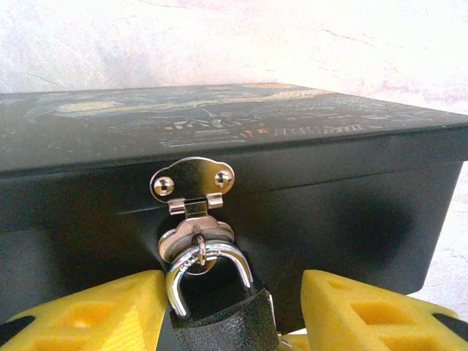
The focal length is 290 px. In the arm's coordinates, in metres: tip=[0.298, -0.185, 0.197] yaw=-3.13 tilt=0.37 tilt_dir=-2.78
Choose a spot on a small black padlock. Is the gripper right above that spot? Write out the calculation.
Small black padlock: at (219, 325)
Spot straight below the gripper: (232, 285)
Gap right in the image ≈ -0.007 m
Gap up in the image ≈ -0.005 m
Image right, in the arm's axes = (cos(yaw), sin(yaw)) = (cos(-3.13), sin(-3.13)) = (-1.000, -0.012)
Image up, in the arm's axes = (-sin(yaw), cos(yaw)) = (0.012, -1.000)
Move = gap right × image right + gap up × image up = -0.007 × (-1.000, -0.012) + (-0.005) × (0.012, -1.000) = (0.007, 0.005) m
Target = tip + move = (0.298, -0.185) + (0.007, 0.005) = (0.305, -0.180) m
Distance to move = √(0.007² + 0.005²) = 0.009 m
Lined up (within 0.02 m)? 0.009 < 0.02, so yes
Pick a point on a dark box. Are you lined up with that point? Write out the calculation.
Dark box: at (344, 198)
Spot straight below the gripper: (232, 285)
Gap right in the image ≈ 0.043 m
Gap up in the image ≈ 0.023 m
Image right, in the arm's axes = (cos(yaw), sin(yaw)) = (cos(-3.13), sin(-3.13)) = (-1.000, -0.012)
Image up, in the arm's axes = (-sin(yaw), cos(yaw)) = (0.012, -1.000)
Move = gap right × image right + gap up × image up = 0.043 × (-1.000, -0.012) + 0.023 × (0.012, -1.000) = (-0.043, -0.024) m
Target = tip + move = (0.298, -0.185) + (-0.043, -0.024) = (0.255, -0.209) m
Distance to move = √((-0.043)² + (-0.024)²) = 0.049 m
Lined up (within 0.02 m)? 0.049 ≥ 0.02, so no
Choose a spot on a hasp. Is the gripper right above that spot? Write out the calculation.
Hasp: at (191, 182)
Spot straight below the gripper: (232, 285)
Gap right in the image ≈ -0.011 m
Gap up in the image ≈ 0.036 m
Image right, in the arm's axes = (cos(yaw), sin(yaw)) = (cos(-3.13), sin(-3.13)) = (-1.000, -0.012)
Image up, in the arm's axes = (-sin(yaw), cos(yaw)) = (0.012, -1.000)
Move = gap right × image right + gap up × image up = -0.011 × (-1.000, -0.012) + 0.036 × (0.012, -1.000) = (0.011, -0.036) m
Target = tip + move = (0.298, -0.185) + (0.011, -0.036) = (0.309, -0.221) m
Distance to move = √(0.011² + (-0.036)²) = 0.038 m
Lined up (within 0.02 m)? 0.038 ≥ 0.02, so no
